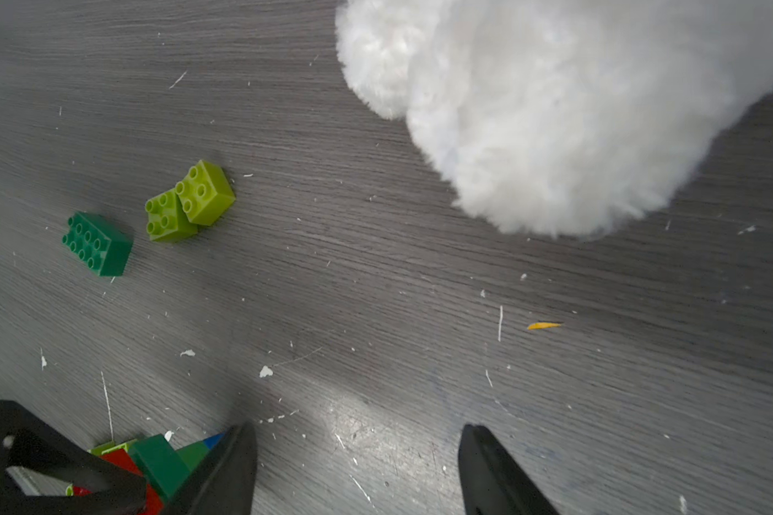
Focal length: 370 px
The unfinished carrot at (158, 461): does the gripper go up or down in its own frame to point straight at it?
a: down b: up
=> a: down
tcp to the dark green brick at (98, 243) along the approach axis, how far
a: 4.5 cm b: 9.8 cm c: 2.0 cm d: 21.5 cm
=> d: 21.5 cm
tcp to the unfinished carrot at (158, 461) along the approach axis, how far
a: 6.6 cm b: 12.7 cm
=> a: 6.6 cm
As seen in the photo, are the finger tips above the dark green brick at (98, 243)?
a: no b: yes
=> a: no
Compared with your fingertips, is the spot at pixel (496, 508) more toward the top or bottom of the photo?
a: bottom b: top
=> a: bottom
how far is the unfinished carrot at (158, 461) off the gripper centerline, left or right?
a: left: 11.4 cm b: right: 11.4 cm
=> a: left: 11.4 cm
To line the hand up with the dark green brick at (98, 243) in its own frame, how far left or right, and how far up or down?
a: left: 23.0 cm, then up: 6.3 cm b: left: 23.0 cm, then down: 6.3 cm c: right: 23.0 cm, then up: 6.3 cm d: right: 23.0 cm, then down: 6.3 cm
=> b: left: 23.0 cm, then down: 6.3 cm
